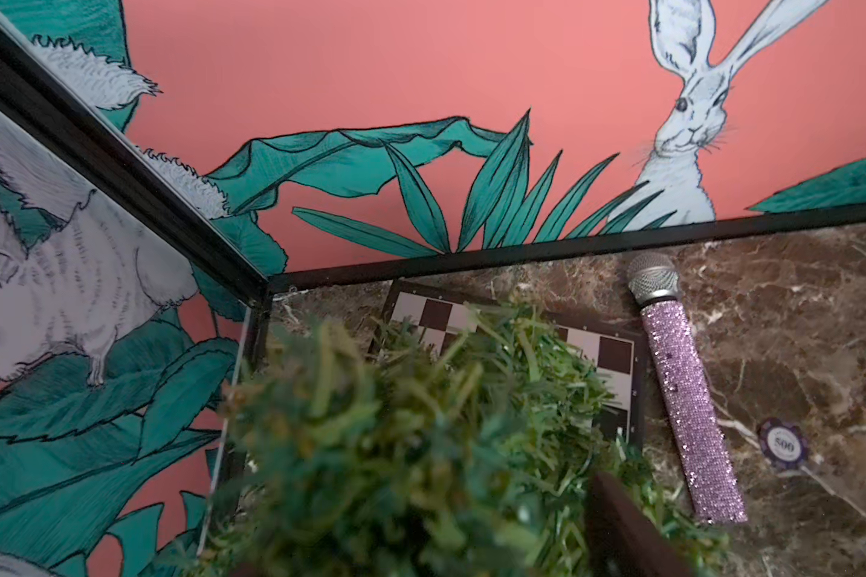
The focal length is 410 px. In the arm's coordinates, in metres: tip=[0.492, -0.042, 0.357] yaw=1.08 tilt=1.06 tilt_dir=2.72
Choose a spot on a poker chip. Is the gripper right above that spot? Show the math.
Poker chip: pixel (782, 443)
Where the gripper would land: (503, 534)
Error right in the picture ≈ 0.263 m
Error up in the picture ≈ 0.064 m
Picture right, in the arm's axes = (cos(yaw), sin(yaw)) = (cos(1.08), sin(1.08)) = (0.471, 0.882)
Picture up, in the arm's axes = (-sin(yaw), cos(yaw)) = (-0.882, 0.471)
Move = error right · picture right + error up · picture up = 0.263 · (0.471, 0.882) + 0.064 · (-0.882, 0.471) = (0.067, 0.262) m
Goal = tip + move = (0.492, -0.042) + (0.067, 0.262) = (0.559, 0.220) m
Distance to move = √(0.067² + 0.262²) = 0.270 m
Lined up (within 0.02 m)? 0.270 ≥ 0.02, so no
